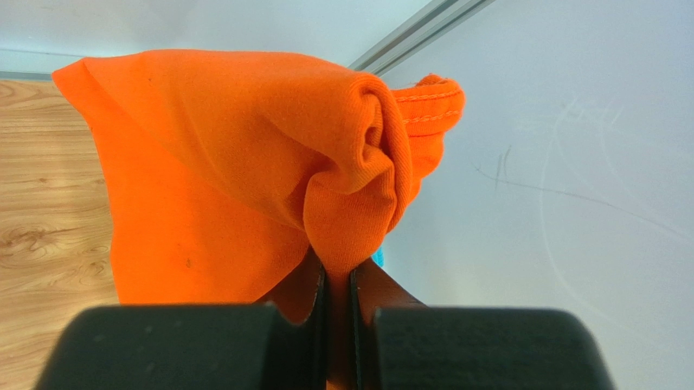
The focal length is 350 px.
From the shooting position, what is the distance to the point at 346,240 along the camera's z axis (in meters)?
0.10

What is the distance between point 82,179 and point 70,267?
84 mm

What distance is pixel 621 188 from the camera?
31.5 centimetres

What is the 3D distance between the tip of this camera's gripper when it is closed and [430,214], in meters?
0.37

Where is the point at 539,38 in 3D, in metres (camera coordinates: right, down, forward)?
(0.200, -0.157, 0.351)

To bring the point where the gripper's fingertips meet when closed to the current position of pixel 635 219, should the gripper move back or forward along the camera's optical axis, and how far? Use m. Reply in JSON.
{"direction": "forward", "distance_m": 0.160}

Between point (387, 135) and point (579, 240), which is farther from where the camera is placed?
point (579, 240)

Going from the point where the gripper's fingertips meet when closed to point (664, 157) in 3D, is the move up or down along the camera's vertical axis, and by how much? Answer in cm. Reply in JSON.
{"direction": "up", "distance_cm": 4.7}

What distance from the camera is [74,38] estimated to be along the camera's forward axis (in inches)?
12.89

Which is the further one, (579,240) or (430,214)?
(430,214)

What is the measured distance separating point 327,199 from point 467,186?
37.7 cm

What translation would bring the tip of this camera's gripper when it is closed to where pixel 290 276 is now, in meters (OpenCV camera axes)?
(-0.013, 0.005, -0.056)

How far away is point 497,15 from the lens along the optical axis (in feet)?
1.25

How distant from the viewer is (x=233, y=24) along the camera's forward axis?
362mm

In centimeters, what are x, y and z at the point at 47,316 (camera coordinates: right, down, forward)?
(-26.2, 10.9, 30.7)

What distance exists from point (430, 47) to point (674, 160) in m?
0.28

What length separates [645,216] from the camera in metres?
0.30

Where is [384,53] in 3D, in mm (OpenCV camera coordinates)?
(58, -197, 488)

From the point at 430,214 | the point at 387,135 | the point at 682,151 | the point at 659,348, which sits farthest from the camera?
the point at 430,214

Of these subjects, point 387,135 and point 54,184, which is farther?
point 54,184

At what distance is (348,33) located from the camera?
0.44 m

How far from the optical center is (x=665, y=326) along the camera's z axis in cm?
30.3

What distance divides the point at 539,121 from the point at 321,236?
346 millimetres

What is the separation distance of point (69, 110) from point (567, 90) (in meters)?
0.49

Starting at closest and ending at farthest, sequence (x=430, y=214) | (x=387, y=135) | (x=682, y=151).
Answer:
1. (x=387, y=135)
2. (x=682, y=151)
3. (x=430, y=214)

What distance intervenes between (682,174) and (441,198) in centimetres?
24.2

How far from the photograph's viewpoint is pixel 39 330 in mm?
302
